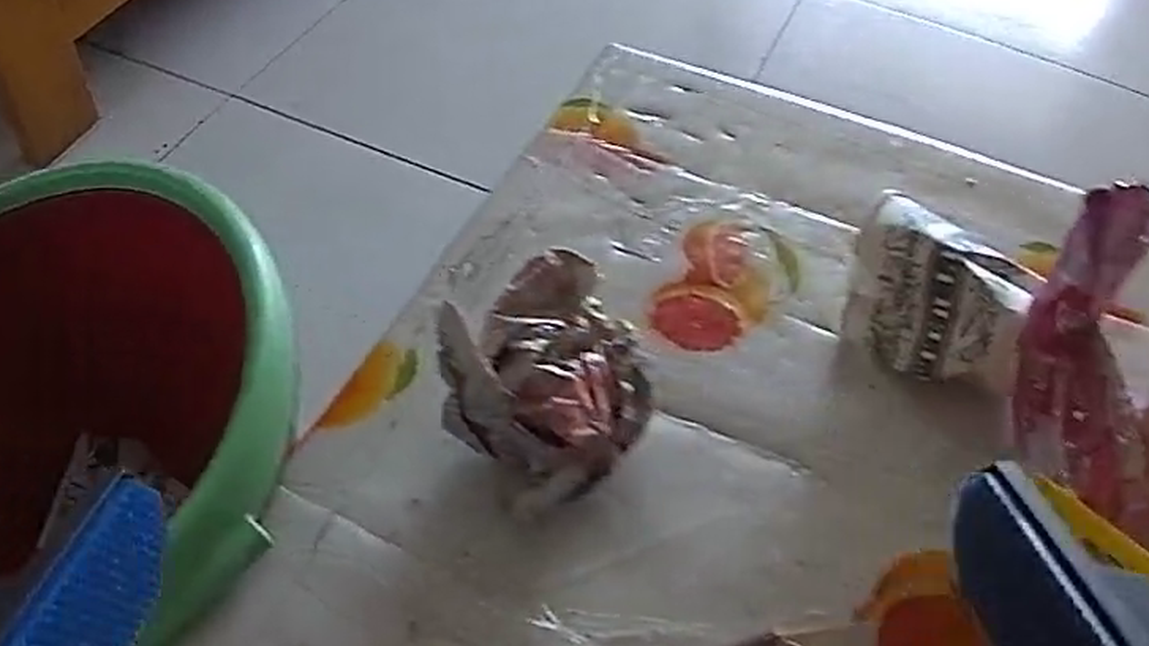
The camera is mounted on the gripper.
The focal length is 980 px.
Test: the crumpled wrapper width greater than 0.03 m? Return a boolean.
true

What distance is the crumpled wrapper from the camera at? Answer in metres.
0.314 m

